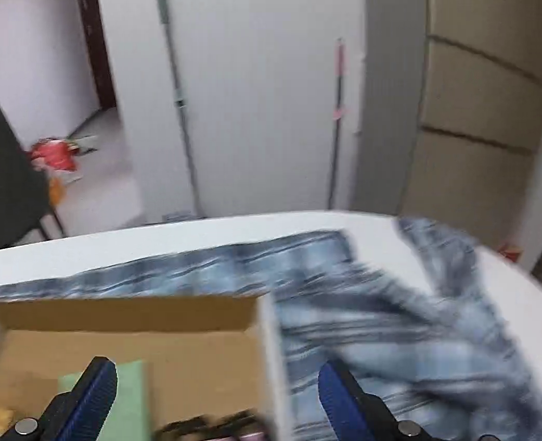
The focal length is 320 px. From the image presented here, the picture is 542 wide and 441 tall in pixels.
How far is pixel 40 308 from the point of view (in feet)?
0.633

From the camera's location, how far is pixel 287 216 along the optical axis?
14.46 inches

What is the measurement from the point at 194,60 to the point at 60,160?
1.534 m

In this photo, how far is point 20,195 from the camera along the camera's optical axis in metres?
0.821

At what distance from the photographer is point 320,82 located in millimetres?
1156

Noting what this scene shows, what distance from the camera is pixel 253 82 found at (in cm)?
113.4

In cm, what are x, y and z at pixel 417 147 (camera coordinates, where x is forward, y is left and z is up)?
(80.9, -41.0, 21.4)

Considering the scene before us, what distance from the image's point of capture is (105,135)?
276.3cm

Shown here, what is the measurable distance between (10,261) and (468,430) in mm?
477

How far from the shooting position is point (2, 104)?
1700 millimetres

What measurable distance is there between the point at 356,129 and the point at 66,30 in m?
3.285

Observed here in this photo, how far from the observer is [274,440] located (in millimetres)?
141

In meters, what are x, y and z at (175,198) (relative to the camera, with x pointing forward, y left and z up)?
(1.387, 0.421, 0.107)

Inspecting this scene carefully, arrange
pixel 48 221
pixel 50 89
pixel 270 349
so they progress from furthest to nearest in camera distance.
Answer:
1. pixel 50 89
2. pixel 48 221
3. pixel 270 349

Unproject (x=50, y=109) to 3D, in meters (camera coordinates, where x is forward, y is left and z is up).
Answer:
(2.402, 2.008, 1.175)

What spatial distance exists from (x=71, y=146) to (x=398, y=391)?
9.512 ft

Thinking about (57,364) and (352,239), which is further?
(352,239)

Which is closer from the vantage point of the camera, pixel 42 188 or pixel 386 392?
pixel 386 392

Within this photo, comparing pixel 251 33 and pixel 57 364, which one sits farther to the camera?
pixel 251 33

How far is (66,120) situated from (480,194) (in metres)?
3.435

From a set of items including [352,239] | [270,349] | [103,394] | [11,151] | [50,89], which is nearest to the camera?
[103,394]

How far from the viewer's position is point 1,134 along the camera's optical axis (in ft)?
2.239

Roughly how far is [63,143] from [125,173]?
60.2 cm
